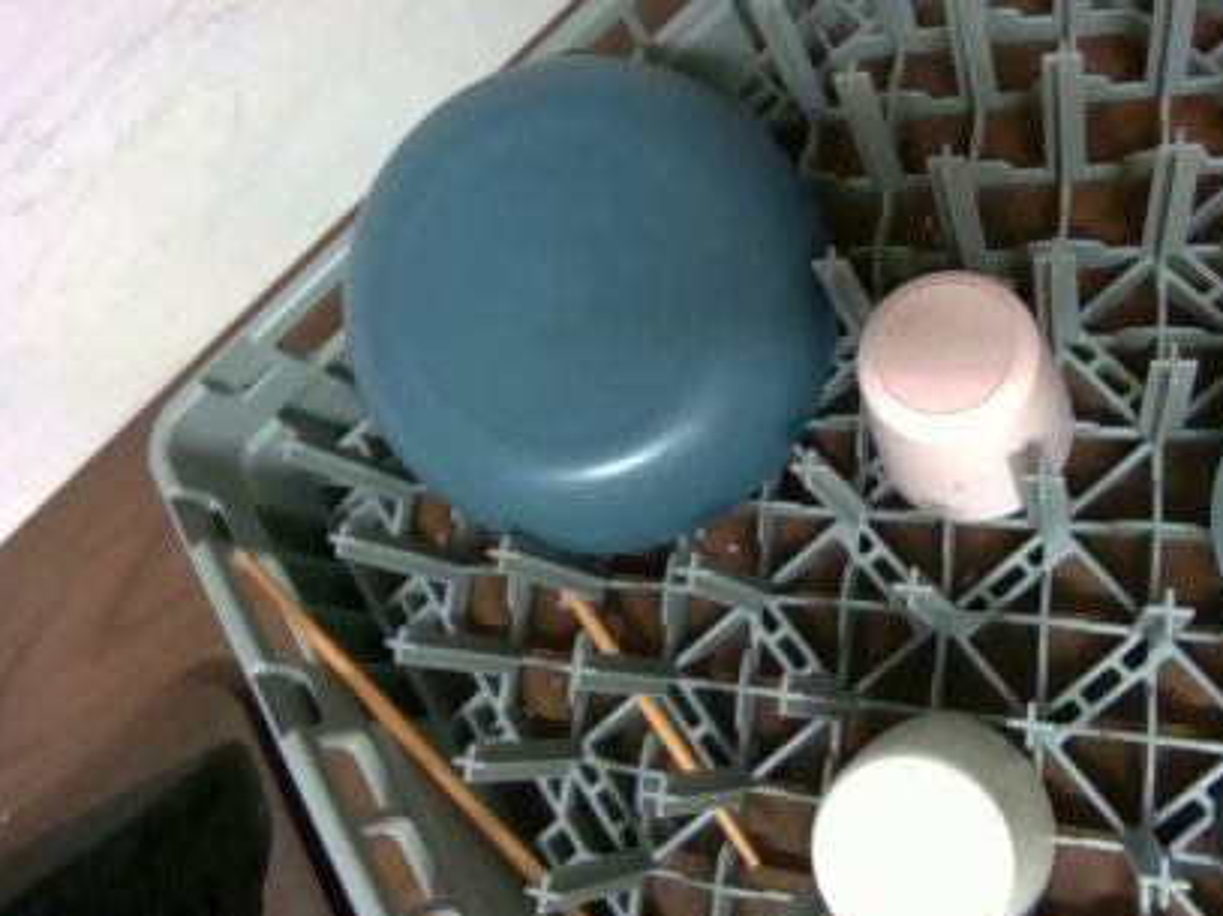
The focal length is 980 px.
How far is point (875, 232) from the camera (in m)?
0.424
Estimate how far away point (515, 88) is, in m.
0.357
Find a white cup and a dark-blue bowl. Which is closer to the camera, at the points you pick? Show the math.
White cup: at (936, 815), depth ≈ 27.3 cm
Dark-blue bowl: at (590, 313), depth ≈ 35.1 cm
Compare the depths: 27.3 < 35.1
Closer to the camera: white cup
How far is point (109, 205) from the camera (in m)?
0.475
